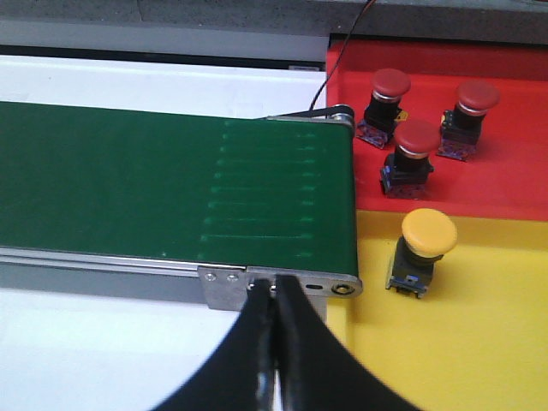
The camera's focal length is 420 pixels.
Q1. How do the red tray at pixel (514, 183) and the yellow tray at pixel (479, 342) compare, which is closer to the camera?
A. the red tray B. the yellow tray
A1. B.

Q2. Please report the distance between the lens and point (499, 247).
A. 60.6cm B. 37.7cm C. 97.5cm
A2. B.

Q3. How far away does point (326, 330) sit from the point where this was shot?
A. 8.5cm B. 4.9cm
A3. A.

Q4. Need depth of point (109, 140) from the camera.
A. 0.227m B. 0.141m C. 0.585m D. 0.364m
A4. D.

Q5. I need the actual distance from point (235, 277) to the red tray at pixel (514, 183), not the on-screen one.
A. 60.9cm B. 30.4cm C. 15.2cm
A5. B.

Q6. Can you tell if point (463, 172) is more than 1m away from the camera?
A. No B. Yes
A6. A.

